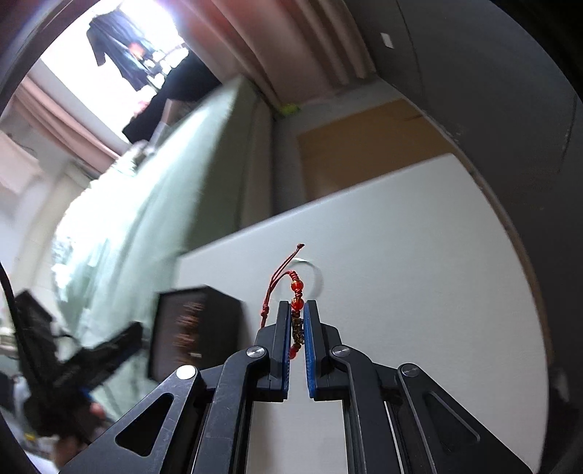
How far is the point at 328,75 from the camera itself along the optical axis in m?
1.11

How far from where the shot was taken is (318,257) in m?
0.23

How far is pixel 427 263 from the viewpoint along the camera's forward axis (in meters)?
0.17

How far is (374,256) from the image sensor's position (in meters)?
0.20

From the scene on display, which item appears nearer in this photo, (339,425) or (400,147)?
(339,425)

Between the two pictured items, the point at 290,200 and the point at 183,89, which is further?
the point at 183,89

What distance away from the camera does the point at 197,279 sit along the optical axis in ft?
1.02

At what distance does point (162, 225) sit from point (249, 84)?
1138mm

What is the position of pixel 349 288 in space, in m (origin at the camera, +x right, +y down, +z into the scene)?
(0.050, 0.034, 0.197)

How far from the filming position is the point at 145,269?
42.2cm

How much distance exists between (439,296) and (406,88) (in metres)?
1.22

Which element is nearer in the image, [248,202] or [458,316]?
[458,316]

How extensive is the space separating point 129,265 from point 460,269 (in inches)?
26.81

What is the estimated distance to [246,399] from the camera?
5.2cm

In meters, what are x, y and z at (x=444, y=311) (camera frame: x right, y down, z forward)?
(0.119, 0.048, 0.145)

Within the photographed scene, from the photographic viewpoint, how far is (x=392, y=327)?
16.2 centimetres

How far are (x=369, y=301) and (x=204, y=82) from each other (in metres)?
1.59

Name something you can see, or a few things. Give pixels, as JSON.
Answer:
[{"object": "red cord bracelet", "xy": [296, 288]}]
